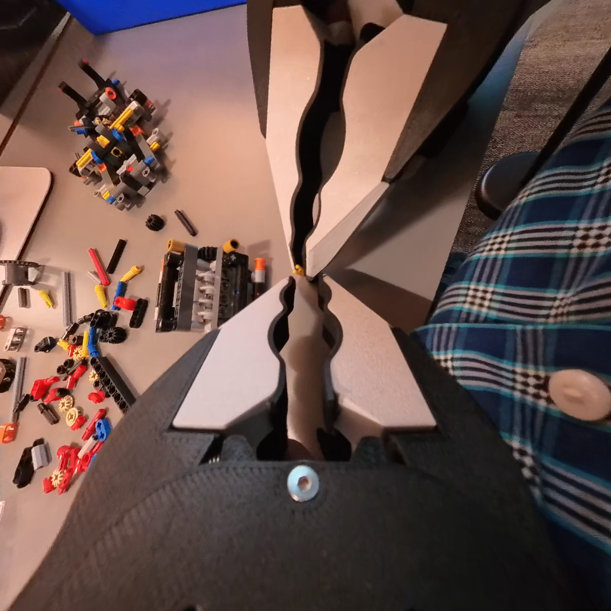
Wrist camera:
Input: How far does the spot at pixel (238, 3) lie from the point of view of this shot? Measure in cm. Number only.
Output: 24.2
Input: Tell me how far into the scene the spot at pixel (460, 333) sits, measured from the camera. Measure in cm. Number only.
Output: 8.2
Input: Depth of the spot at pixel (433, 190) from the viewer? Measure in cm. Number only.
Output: 14.4
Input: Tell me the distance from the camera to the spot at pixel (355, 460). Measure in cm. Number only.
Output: 5.6
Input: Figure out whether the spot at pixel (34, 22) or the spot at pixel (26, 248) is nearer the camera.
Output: spot at pixel (26, 248)
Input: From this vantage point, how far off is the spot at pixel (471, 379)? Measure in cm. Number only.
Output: 7.2
